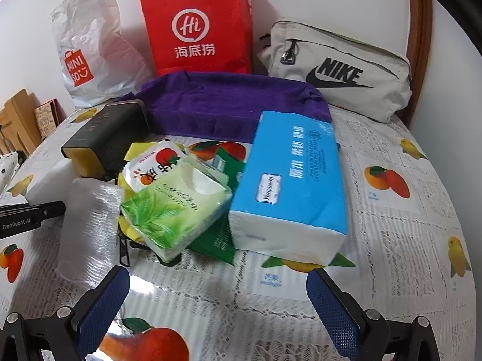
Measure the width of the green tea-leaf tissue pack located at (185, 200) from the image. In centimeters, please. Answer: 5.6 centimeters
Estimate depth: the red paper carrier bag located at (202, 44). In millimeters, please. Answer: 354 millimeters
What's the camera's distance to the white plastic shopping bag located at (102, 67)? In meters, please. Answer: 0.348 meters
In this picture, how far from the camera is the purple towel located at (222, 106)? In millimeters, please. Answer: 349 millimeters
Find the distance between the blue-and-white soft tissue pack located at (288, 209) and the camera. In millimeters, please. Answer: 138 millimeters
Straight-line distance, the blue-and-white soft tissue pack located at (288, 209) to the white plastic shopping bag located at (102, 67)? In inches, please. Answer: 19.5 inches
